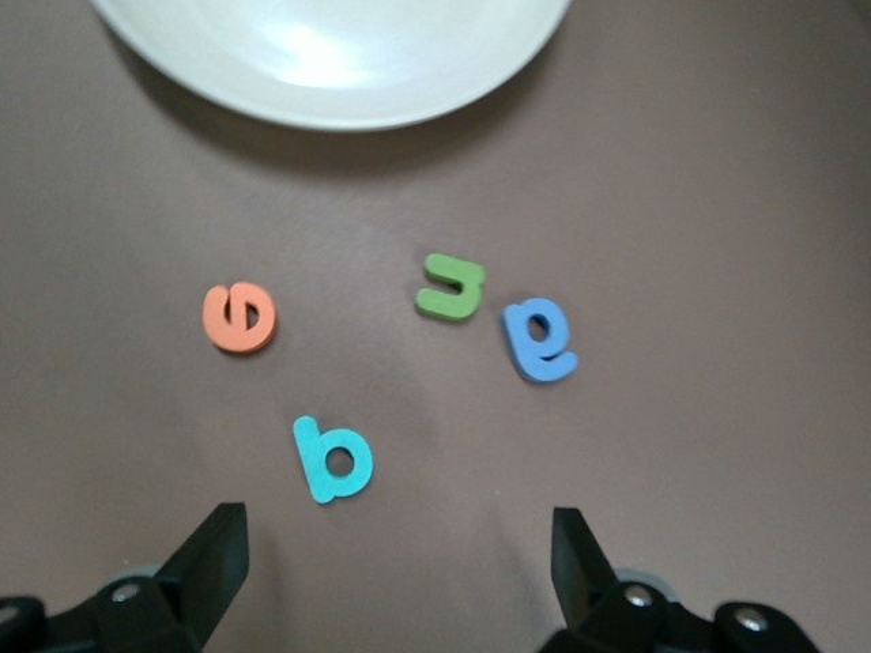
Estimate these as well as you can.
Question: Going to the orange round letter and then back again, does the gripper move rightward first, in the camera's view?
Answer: no

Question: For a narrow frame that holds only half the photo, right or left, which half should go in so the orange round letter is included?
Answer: left

